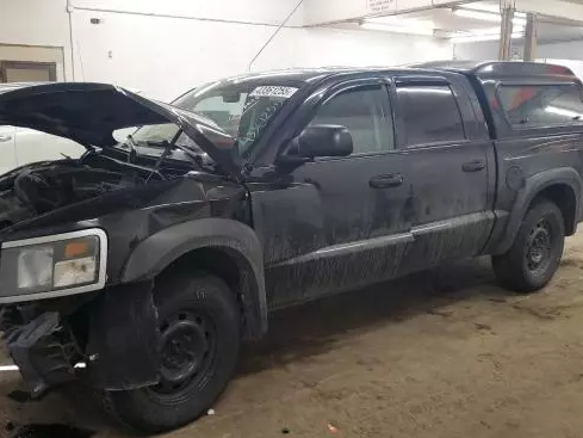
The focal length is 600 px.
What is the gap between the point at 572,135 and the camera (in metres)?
5.11

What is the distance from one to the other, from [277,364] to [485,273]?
9.12 ft

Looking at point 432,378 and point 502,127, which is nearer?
point 432,378

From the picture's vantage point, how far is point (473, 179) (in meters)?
4.27

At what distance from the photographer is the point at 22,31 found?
1083 cm

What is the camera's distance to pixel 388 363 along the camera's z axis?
3683mm

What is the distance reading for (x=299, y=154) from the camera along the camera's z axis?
3.18m

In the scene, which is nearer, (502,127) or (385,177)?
(385,177)

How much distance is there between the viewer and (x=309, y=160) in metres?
3.29

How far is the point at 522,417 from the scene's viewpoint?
3.07 metres

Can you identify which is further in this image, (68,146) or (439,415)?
(68,146)

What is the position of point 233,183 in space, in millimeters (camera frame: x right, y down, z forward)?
(-301, -183, 3070)

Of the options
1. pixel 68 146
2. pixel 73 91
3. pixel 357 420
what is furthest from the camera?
pixel 68 146

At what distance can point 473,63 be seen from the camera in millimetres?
4783

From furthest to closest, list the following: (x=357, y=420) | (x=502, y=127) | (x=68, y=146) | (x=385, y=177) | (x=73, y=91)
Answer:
(x=68, y=146) → (x=502, y=127) → (x=385, y=177) → (x=357, y=420) → (x=73, y=91)

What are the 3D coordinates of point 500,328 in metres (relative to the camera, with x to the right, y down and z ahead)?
(1.49, 0.78, 4.27)

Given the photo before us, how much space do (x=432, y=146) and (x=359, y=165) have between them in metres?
0.69

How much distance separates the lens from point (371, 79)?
378 cm

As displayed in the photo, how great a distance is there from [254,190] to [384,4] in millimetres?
9751

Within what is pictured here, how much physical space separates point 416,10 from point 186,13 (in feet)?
15.7

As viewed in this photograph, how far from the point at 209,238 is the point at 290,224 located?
0.59 metres

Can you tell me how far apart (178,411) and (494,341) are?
224 cm

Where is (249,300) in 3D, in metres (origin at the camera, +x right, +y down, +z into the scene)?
(-0.22, 0.42, 3.08)
